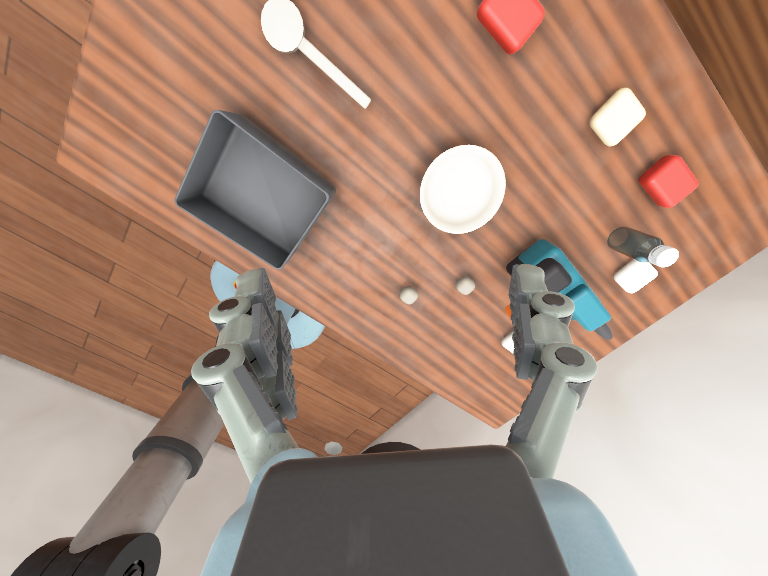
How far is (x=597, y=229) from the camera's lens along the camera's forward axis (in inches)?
16.73

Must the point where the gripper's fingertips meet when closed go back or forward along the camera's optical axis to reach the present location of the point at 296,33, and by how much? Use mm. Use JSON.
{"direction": "forward", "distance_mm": 165}

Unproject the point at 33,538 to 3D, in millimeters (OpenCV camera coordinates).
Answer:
(-1541, 1101, 1242)

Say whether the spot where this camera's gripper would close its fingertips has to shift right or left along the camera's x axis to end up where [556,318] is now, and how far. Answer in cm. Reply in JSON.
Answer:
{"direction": "right", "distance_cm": 6.0}

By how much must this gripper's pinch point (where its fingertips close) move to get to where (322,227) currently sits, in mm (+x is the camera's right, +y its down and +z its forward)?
(-97, -93, 278)

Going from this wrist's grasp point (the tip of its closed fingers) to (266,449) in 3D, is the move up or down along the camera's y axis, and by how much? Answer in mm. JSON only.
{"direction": "down", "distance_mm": 35}

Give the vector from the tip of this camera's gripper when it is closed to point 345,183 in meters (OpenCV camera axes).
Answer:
(-0.058, -0.148, 0.249)

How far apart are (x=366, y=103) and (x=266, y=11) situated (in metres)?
0.133

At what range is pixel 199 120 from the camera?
1.182 feet

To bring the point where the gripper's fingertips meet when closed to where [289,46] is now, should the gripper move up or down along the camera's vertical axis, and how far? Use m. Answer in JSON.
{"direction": "up", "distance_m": 0.272}

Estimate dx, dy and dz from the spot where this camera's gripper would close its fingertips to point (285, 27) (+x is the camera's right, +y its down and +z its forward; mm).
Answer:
(-111, -285, 161)

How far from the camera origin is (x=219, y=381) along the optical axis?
81 millimetres

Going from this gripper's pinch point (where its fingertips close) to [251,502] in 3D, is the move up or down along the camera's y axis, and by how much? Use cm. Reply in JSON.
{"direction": "down", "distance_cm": 3.7}

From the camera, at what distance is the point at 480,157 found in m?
0.361

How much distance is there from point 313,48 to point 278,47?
0.127 feet

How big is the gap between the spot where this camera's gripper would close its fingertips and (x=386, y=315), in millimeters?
354

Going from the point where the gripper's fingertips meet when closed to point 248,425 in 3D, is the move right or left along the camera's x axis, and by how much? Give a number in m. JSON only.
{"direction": "left", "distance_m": 0.036}

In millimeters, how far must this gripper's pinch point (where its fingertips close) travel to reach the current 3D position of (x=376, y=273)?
315

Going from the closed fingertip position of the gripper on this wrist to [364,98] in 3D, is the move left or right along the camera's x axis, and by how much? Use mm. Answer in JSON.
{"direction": "left", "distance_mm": 28}
